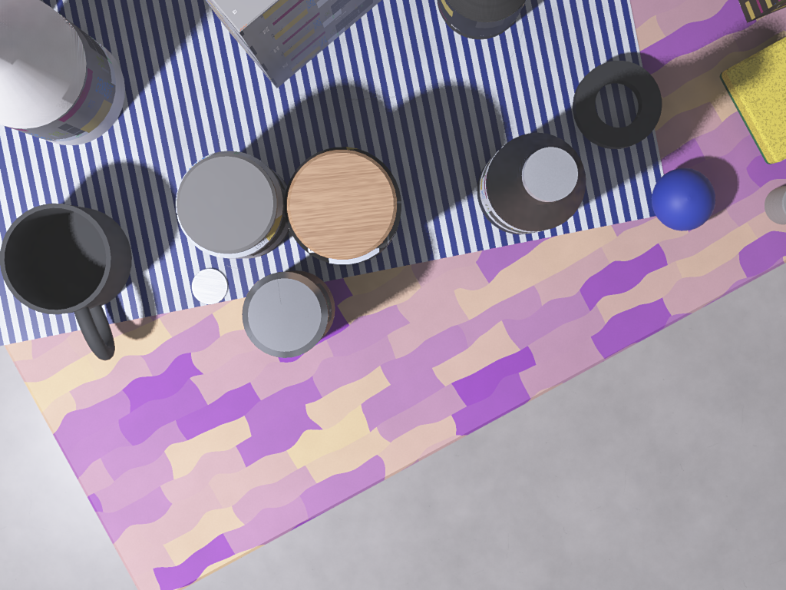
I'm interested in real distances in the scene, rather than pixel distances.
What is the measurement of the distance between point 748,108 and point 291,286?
0.341 meters

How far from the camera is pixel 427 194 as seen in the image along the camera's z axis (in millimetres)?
1186

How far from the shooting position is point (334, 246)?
1050 mm

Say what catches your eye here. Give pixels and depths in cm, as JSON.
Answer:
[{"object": "coin", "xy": [209, 286], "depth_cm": 118.6}, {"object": "mug", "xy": [68, 266], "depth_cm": 118.3}]

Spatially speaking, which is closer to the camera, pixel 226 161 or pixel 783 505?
pixel 226 161

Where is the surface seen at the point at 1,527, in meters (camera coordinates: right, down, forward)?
(-0.443, 0.262, 1.942)

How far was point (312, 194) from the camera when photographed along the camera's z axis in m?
1.049

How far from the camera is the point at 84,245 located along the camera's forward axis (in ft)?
3.881

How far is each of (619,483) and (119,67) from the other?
3.131 ft

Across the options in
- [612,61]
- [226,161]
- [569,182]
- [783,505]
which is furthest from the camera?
[783,505]

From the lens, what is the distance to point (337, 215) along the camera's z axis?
3.443ft

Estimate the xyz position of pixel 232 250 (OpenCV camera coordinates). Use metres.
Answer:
(-0.097, -0.027, 1.042)

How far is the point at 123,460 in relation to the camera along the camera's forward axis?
46.87 inches

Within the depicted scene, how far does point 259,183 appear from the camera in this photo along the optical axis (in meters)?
1.041

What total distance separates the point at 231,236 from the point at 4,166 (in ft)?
0.753

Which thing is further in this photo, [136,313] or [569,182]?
[136,313]

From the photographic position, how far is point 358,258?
106.8cm

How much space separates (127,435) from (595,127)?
0.385 metres
